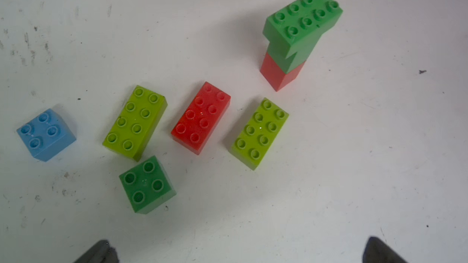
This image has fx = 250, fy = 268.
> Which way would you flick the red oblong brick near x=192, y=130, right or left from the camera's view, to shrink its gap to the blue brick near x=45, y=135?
left
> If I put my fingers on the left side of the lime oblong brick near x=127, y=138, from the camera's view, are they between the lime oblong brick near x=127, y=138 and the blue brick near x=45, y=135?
yes
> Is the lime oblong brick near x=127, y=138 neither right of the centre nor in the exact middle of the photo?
yes
